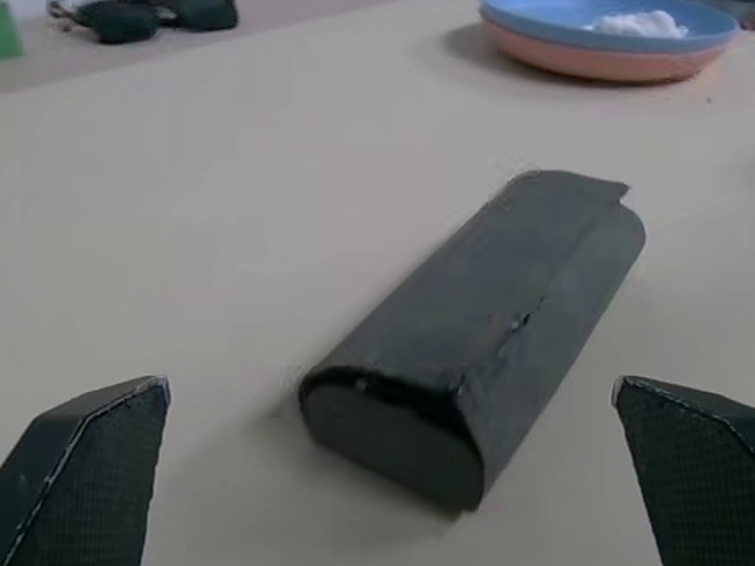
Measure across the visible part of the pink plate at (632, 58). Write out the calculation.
Physical span ≈ 14.8 cm
Edges: (497, 46), (706, 65)
Span in the image = √((706 − 497)² + (65 − 46)²) = 210 px
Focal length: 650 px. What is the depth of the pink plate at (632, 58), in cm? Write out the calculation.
Distance from the camera = focal length × physical span / span in the image = 650 × 14.8 / 210 = 45.8 cm
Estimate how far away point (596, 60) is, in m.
0.439
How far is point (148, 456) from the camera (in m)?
0.093
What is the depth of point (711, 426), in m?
0.077
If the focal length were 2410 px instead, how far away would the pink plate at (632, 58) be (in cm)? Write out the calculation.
Distance from the camera = focal length × physical span / span in the image = 2410 × 14.8 / 210 = 169.8 cm
